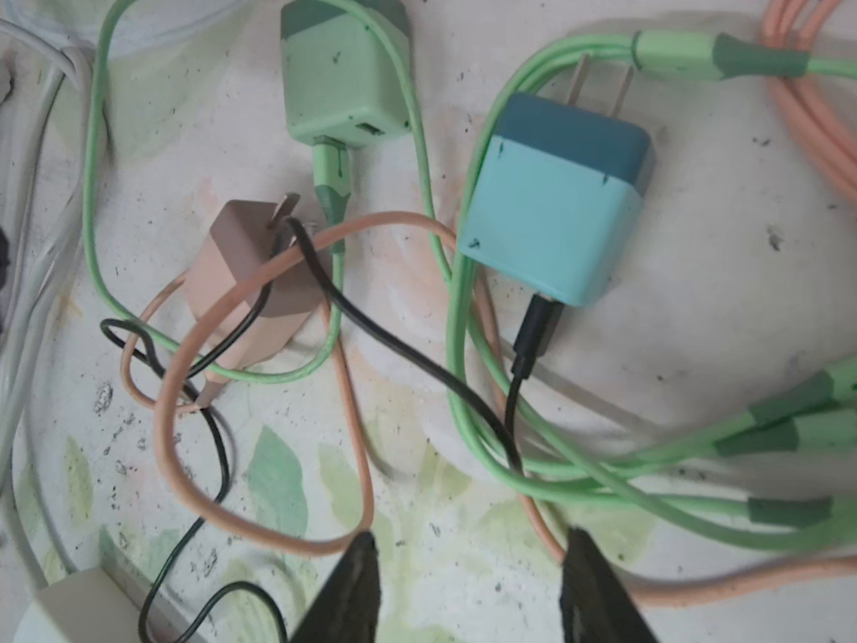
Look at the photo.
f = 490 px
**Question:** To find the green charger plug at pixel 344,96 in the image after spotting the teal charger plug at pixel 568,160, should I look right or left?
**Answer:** left

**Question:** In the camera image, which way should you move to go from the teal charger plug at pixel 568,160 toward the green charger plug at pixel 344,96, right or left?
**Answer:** left

